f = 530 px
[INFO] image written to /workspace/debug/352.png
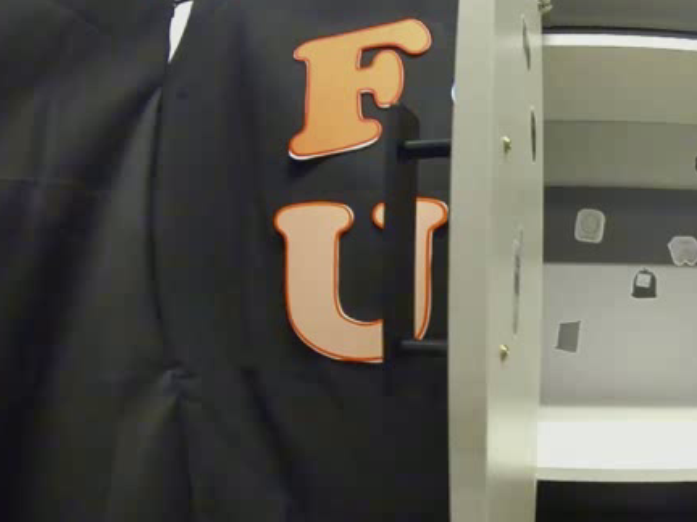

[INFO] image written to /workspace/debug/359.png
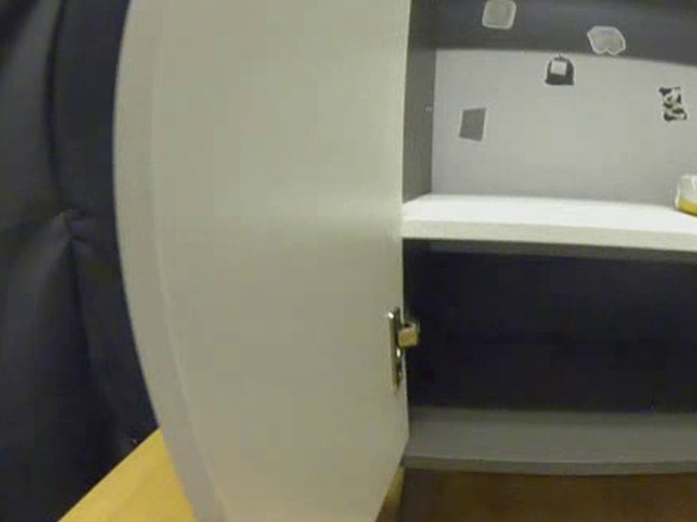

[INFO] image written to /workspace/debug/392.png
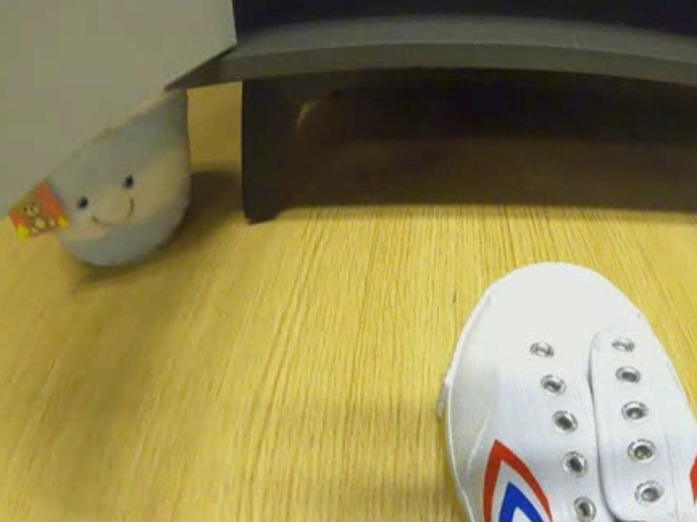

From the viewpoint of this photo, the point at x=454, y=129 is 0.41 meters away.
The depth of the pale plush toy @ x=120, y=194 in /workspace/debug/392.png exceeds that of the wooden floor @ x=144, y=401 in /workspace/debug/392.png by 0.05 meters.
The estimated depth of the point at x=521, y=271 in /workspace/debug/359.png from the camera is 0.59 meters.
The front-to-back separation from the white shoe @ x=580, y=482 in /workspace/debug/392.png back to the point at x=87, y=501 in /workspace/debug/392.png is 0.07 meters.
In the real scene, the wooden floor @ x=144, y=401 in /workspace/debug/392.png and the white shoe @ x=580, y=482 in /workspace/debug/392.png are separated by 0.20 meters, point to point.
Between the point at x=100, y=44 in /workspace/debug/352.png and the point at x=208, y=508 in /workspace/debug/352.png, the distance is 1.11 meters.
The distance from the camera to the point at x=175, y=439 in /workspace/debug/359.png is 0.15 meters.
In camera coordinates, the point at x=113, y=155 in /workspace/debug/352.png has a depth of 0.95 meters.
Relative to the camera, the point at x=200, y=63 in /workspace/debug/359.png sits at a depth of 0.14 meters.
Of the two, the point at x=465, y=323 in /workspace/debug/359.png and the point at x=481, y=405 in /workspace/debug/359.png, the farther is the point at x=465, y=323 in /workspace/debug/359.png.
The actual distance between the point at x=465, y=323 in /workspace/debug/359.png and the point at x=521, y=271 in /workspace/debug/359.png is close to 0.10 meters.
